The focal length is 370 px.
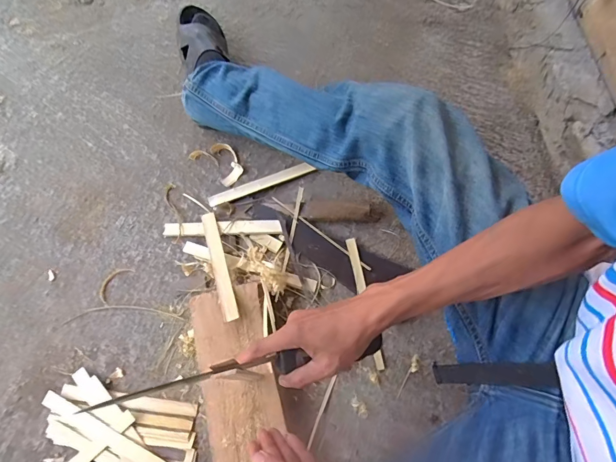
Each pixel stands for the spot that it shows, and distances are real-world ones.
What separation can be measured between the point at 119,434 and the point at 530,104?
988 millimetres

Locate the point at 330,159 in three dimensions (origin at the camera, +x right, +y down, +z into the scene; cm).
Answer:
(3.6, -11.2, 57.9)

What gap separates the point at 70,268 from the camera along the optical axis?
2.223ft

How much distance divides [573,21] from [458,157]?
1.611ft

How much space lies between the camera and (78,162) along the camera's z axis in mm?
747

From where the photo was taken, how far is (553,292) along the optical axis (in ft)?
1.366

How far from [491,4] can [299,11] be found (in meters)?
0.456

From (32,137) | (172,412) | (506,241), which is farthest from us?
(32,137)

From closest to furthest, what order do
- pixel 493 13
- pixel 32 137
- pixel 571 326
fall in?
pixel 571 326 → pixel 32 137 → pixel 493 13

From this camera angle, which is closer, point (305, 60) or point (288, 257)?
point (288, 257)

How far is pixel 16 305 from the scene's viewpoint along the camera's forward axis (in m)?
0.657

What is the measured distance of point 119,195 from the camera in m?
0.725

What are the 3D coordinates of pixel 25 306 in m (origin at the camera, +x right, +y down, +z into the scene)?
(-0.504, 0.135, 0.657)

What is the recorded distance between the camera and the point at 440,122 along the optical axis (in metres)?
0.467

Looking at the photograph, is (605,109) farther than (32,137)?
No

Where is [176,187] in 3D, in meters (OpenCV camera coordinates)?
(-0.259, -0.086, 0.726)

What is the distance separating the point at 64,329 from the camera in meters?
0.643

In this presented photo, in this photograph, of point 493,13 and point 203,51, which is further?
point 493,13

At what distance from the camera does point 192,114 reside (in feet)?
2.349

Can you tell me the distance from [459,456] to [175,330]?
0.467 meters

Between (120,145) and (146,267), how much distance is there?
10.70 inches

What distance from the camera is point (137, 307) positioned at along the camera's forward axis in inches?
25.68

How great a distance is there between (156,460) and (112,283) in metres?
0.303
